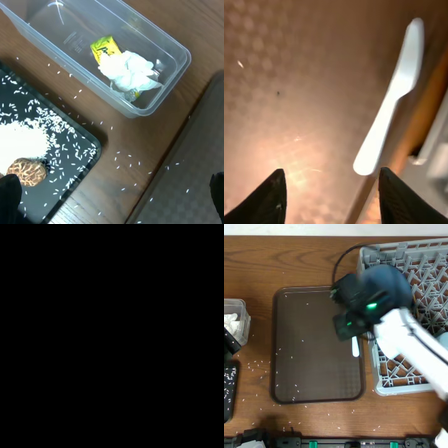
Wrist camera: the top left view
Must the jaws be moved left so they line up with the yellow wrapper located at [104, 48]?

Yes

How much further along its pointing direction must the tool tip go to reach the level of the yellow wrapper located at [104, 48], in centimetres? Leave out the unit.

31.2

